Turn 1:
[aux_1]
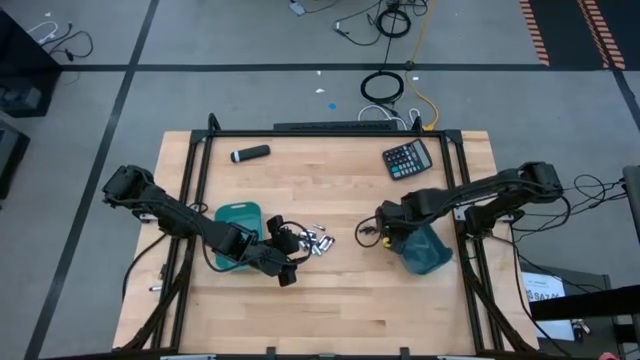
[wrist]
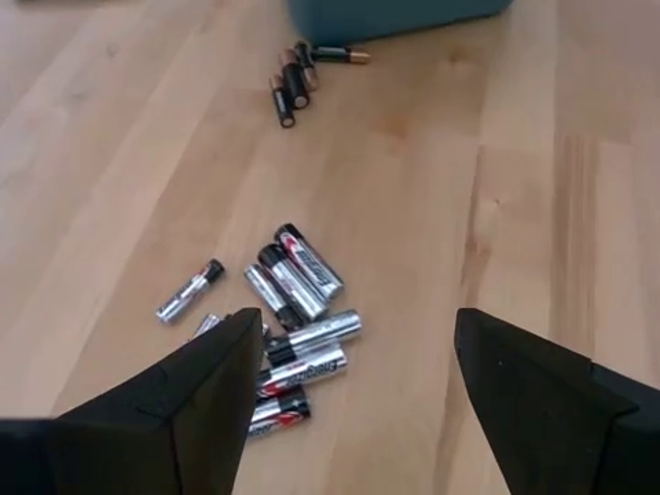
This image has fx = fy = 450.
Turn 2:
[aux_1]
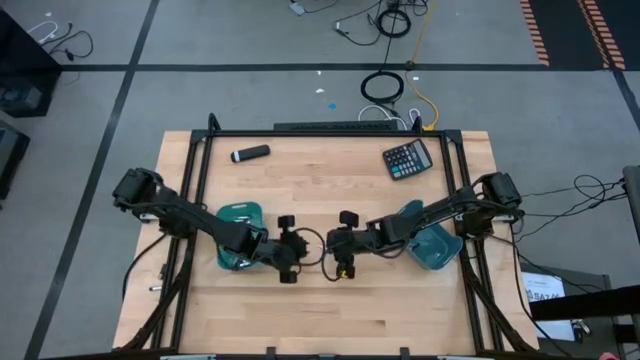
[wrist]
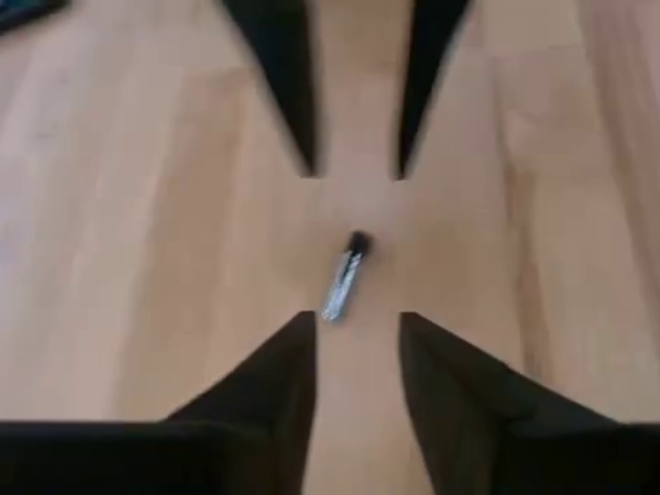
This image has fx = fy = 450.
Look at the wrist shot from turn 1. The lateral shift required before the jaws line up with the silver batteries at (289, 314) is 3 cm to the left.
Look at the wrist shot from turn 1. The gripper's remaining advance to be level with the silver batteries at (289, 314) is 11 cm.
